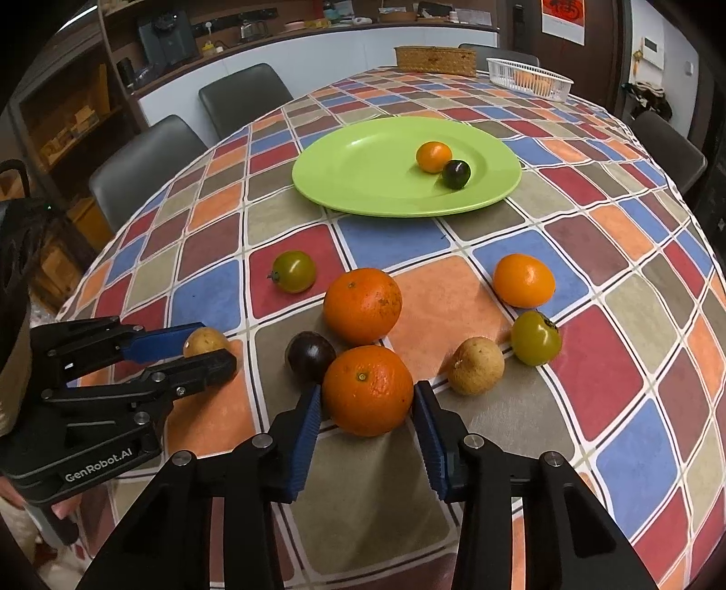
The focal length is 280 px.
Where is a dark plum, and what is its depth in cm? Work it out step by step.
Location: (310, 355)
Edge pixels: (296, 379), (320, 335)
Size in the image = sqrt((320 - 296)^2 + (379 - 335)^2) = 50 px
True size ≈ 2.4 cm
Distance = focal length * true size / size in the image = 280 * 2.4 / 50 = 13.4 cm
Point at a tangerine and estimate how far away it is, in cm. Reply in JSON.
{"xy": [524, 280], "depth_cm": 13.3}
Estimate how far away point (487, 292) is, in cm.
15.9
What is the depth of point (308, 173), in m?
0.235
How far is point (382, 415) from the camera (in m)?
0.105
